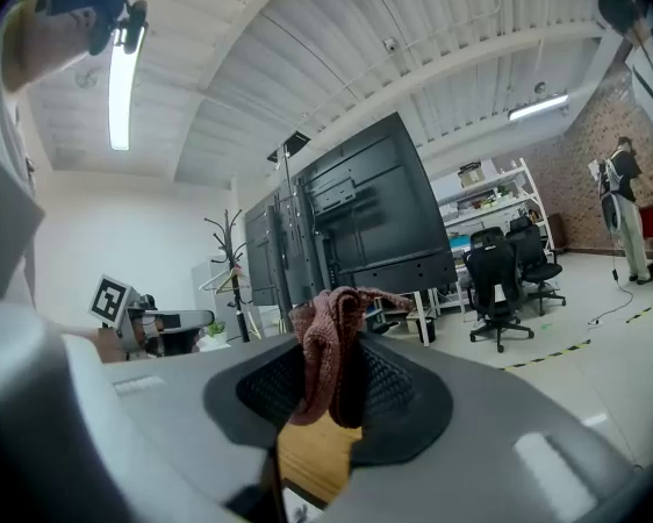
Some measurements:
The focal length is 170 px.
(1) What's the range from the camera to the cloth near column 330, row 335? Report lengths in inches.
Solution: Its depth is about 3.7 inches.
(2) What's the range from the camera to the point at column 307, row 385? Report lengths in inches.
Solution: Its depth is about 3.7 inches.
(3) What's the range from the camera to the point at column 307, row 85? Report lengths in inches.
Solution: Its depth is about 51.5 inches.
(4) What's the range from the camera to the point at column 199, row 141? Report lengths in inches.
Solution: Its depth is about 64.0 inches.
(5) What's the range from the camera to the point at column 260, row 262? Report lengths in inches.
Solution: Its depth is about 43.4 inches.
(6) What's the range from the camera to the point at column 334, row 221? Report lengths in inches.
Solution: Its depth is about 28.9 inches.
